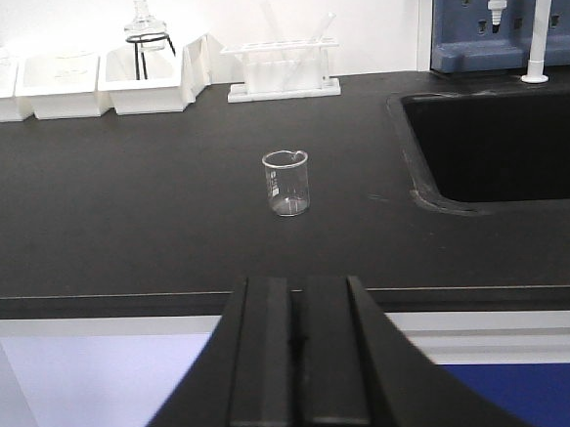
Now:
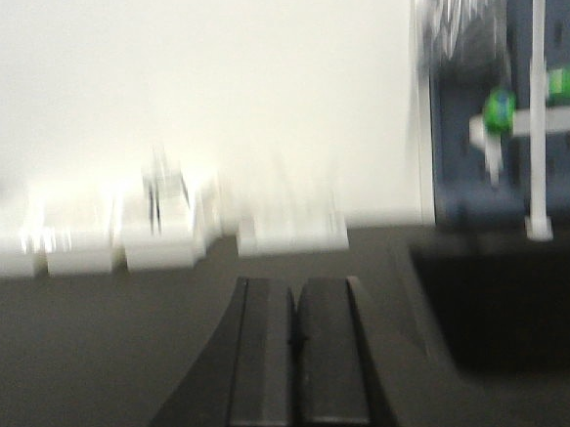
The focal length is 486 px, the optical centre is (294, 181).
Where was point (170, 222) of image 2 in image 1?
[157, 74]
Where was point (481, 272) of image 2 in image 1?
[472, 120]
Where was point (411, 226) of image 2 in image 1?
[404, 77]
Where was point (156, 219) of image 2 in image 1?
[142, 69]
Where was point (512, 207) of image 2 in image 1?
[510, 55]
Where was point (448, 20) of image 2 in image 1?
out of view
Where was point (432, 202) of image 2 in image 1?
[429, 54]
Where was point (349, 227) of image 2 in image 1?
[342, 80]
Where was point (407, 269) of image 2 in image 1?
[399, 116]
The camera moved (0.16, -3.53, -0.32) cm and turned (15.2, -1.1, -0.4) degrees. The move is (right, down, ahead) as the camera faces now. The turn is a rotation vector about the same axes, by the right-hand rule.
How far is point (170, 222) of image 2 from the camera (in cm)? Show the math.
Match in image 1: (157, 74)
Lens distortion: small
With the camera's turn undone = (157, 74) rotated by (-15.2, 1.1, 0.4) degrees = (170, 204)
Disparity in y = 204 − 222 = -18 px
Pixels from centre = 204 − 181 = 23 px
Depth = (focal length × move down − pixels from centre × move ahead) ÷ disparity = (486 × (-3.53) − 23 × (-0.32)) ÷ (-18) = (-1715.58 − (-7.36)) ÷ (-18) = -1708.22 ÷ (-18) = 94.9 cm
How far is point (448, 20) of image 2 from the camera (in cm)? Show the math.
Match in image 1: out of view, so can't triangulate
Depth ≈ 92.4 cm
